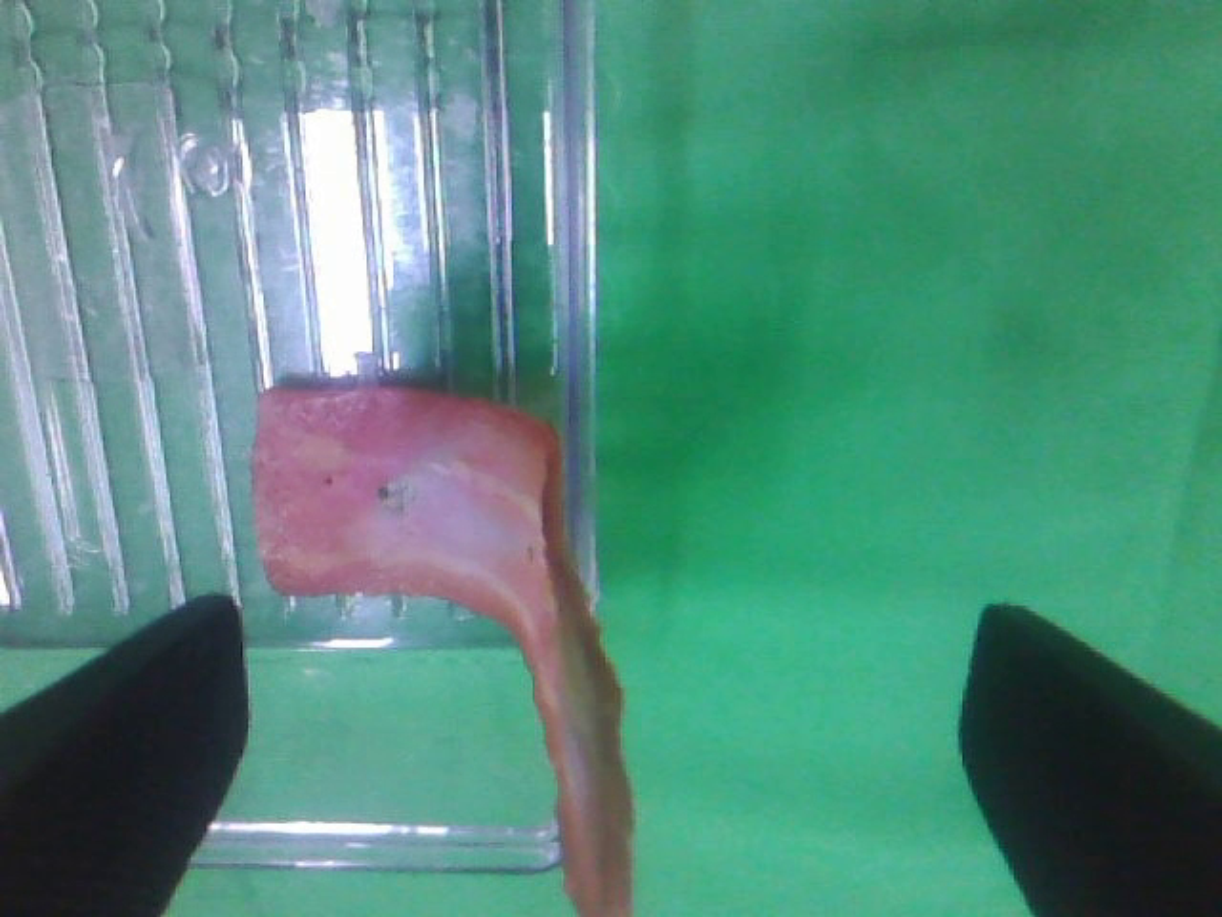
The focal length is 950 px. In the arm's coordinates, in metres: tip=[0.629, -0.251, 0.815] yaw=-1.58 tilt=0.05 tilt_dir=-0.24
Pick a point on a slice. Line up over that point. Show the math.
Slice: at (409, 491)
Going straight down, the gripper lands at: (601, 483)
Gap right in the image ≈ -0.035 m
Gap up in the image ≈ 0.001 m
Image right, in the arm's axes = (cos(yaw), sin(yaw)) = (cos(-1.58), sin(-1.58)) = (-0.009, -1.000)
Image up, in the arm's axes = (-sin(yaw), cos(yaw)) = (1.000, -0.009)
Move = gap right × image right + gap up × image up = -0.035 × (-0.009, -1.000) + 0.001 × (1.000, -0.009) = (0.001, 0.035) m
New position = tip + move = (0.629, -0.251) + (0.001, 0.035) = (0.630, -0.216) m
Length of the move = √(0.001² + 0.035²) = 0.035 m
Lined up to begin with (within 0.02 m)? 0.035 ≥ 0.02, so no
